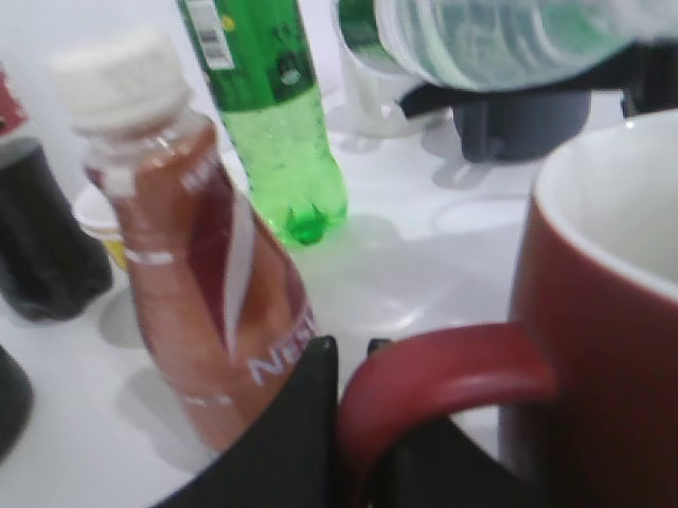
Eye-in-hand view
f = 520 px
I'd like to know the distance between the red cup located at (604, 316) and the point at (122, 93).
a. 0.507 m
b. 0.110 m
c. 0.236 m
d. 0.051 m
b.
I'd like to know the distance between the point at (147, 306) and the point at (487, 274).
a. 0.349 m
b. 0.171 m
b.
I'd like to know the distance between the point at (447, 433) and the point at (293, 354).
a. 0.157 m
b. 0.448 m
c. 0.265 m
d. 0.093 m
d.
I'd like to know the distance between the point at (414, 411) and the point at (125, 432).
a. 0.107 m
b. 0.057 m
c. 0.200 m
c.
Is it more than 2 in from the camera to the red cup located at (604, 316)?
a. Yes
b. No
a.
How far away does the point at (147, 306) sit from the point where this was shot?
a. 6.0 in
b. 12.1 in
a.
